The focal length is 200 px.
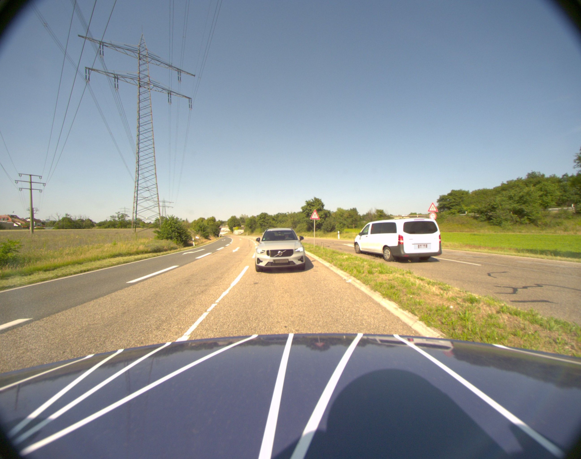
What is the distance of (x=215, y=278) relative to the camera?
743 cm

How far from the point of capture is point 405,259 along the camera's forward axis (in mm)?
7660

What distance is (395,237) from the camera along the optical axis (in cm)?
827

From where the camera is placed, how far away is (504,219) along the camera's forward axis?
40.6 metres

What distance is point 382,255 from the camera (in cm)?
932

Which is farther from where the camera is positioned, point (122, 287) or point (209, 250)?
point (209, 250)

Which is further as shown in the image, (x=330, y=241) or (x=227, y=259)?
(x=330, y=241)

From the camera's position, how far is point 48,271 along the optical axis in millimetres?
9350

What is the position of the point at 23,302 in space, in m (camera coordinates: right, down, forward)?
(-7.04, 1.86, 5.37)

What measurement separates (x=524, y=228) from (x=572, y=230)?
16.6ft

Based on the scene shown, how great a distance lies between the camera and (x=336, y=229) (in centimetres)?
4259

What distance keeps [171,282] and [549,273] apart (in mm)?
12401

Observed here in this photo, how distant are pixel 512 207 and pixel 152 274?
59463mm

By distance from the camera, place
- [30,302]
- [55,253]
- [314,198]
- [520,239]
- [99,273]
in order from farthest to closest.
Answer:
1. [314,198]
2. [520,239]
3. [55,253]
4. [99,273]
5. [30,302]

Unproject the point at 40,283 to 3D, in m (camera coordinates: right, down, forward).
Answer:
(-9.12, 1.87, 7.42)

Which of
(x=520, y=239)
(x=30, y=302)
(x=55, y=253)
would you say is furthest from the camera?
(x=520, y=239)

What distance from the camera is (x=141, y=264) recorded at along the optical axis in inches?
455

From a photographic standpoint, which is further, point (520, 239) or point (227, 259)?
point (520, 239)

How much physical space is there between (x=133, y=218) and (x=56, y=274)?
5148cm

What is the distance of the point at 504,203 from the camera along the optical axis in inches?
1643

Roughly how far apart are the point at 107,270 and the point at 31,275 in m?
2.47

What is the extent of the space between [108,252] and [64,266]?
196 inches

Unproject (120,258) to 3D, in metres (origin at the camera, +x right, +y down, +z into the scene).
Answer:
(-11.59, 1.78, 13.82)
